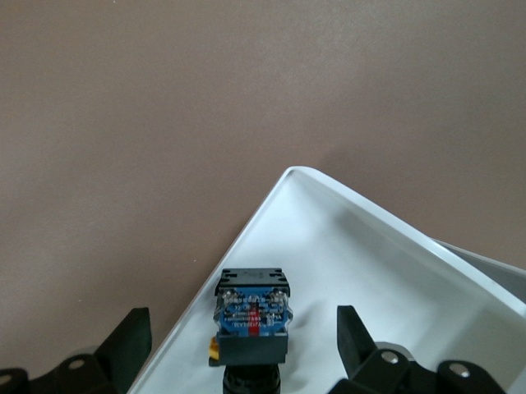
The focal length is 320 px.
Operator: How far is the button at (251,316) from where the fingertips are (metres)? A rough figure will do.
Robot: 0.02 m
